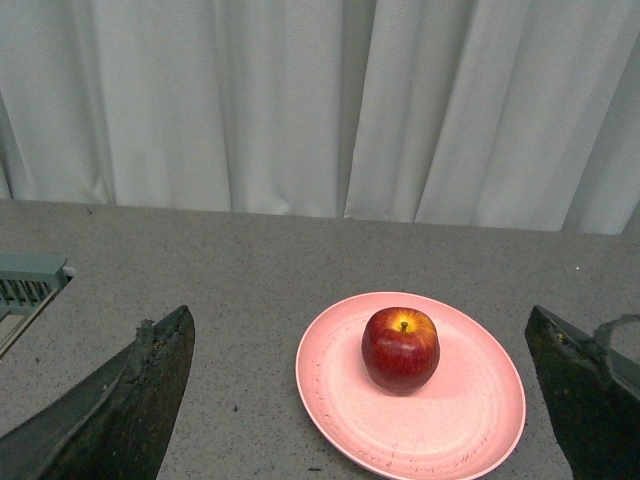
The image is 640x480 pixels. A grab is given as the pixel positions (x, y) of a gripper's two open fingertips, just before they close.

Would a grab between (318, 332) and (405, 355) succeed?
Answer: No

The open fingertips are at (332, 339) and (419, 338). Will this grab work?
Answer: No

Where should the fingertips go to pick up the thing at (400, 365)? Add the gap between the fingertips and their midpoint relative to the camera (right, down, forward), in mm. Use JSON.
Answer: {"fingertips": [[356, 335], [445, 362]], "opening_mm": 90, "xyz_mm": [80, 102, 395]}

